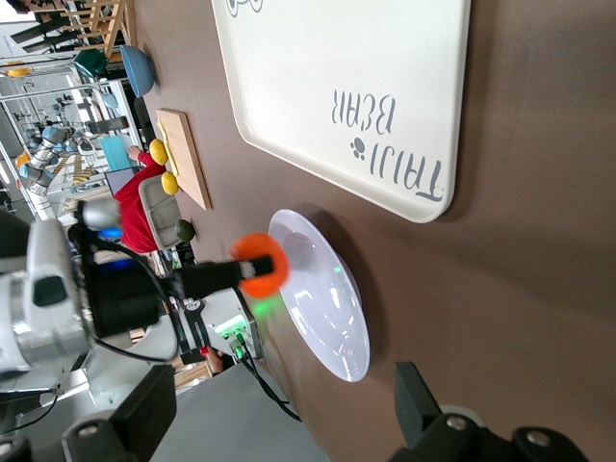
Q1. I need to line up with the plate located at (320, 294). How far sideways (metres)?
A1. Right by 0.027 m.

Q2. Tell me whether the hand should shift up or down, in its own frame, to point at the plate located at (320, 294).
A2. Down.

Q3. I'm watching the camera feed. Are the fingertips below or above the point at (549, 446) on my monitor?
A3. Above.

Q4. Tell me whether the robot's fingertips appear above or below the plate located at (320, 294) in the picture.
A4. Below.

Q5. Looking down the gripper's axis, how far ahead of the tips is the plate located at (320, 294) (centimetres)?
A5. 32.1 cm.

